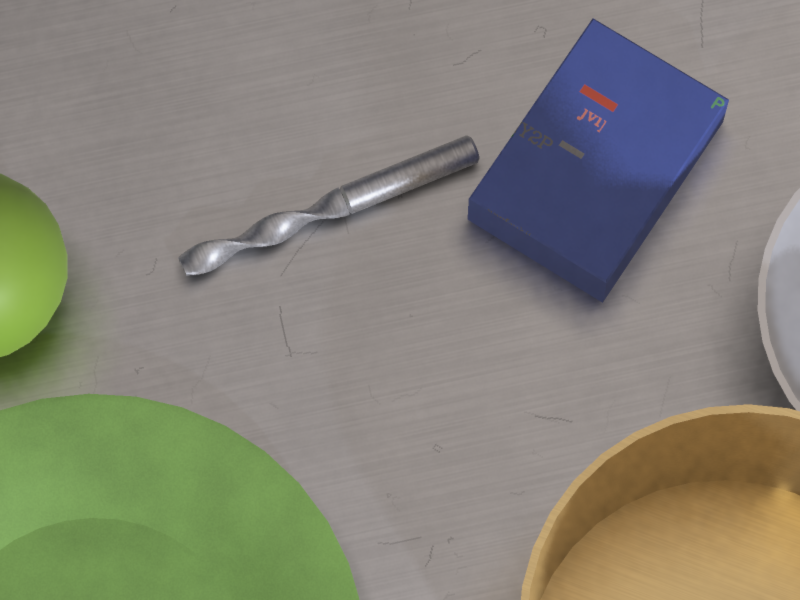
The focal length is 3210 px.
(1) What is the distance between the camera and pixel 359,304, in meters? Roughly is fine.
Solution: About 1.3m
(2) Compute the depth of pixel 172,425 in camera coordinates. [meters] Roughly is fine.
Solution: About 1.3m
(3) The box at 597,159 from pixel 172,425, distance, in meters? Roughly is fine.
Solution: About 0.2m
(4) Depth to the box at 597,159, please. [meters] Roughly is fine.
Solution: About 1.3m
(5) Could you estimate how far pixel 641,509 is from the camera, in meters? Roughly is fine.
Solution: About 1.3m
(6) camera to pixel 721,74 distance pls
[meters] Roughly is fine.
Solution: About 1.3m
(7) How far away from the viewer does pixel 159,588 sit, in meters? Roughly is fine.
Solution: About 1.3m
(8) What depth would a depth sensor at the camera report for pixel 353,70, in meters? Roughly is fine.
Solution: About 1.3m
